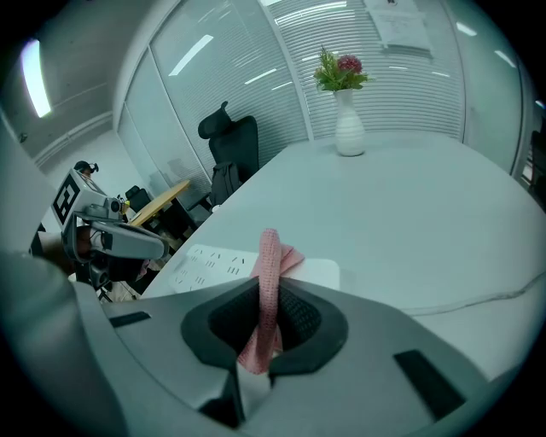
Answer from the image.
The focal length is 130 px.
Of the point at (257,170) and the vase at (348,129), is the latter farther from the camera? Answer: No.
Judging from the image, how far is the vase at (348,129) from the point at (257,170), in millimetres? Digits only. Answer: 603
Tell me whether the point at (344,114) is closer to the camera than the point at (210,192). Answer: Yes.
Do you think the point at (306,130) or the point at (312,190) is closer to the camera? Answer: point at (312,190)
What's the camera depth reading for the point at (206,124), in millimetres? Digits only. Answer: 764
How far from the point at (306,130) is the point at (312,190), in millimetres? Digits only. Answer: 679
